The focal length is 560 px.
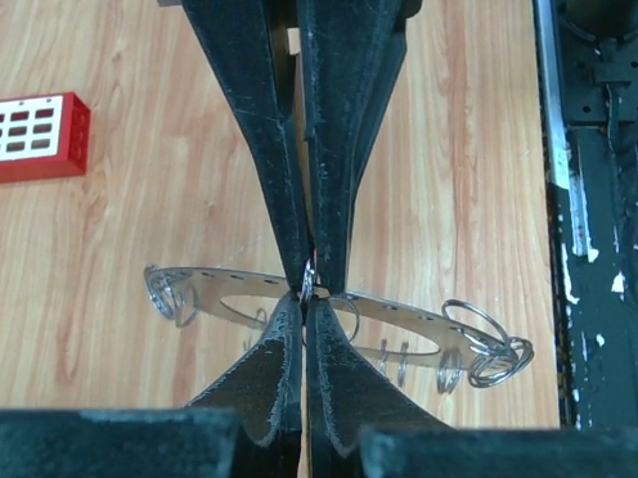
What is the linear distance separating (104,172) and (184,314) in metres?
0.151

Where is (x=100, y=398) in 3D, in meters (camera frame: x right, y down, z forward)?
(-0.163, 0.120, 0.412)

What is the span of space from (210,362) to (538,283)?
0.815ft

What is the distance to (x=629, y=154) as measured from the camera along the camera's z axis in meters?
0.427

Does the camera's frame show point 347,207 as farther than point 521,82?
No

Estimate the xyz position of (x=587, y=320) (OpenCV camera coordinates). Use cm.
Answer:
(19.1, 5.8, 39.7)

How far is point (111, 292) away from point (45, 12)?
0.297m

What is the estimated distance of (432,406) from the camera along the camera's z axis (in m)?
0.388

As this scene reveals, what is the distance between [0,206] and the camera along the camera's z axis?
18.55 inches

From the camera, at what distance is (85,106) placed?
48.3 cm

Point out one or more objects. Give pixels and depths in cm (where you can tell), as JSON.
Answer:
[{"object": "grey keyring", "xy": [399, 318]}, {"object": "red keypad block", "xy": [25, 136], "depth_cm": 45.1}]

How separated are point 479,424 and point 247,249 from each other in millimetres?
212

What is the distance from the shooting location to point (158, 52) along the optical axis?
1.655ft

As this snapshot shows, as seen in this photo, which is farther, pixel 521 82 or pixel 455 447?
pixel 521 82

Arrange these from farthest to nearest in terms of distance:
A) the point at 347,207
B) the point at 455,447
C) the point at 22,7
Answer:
1. the point at 22,7
2. the point at 347,207
3. the point at 455,447

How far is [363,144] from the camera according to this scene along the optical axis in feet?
0.402

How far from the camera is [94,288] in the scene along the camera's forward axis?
1.443 ft

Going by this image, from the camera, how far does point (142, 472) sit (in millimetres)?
32
